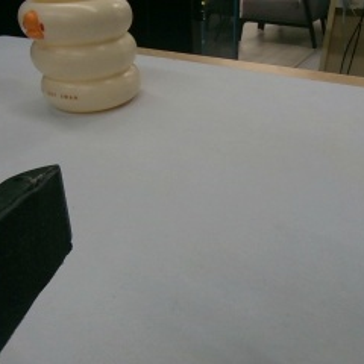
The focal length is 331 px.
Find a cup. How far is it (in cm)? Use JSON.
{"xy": [84, 52], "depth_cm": 29.8}
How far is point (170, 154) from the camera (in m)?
0.265
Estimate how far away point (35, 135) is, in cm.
29.6
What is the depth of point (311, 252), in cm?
17.7
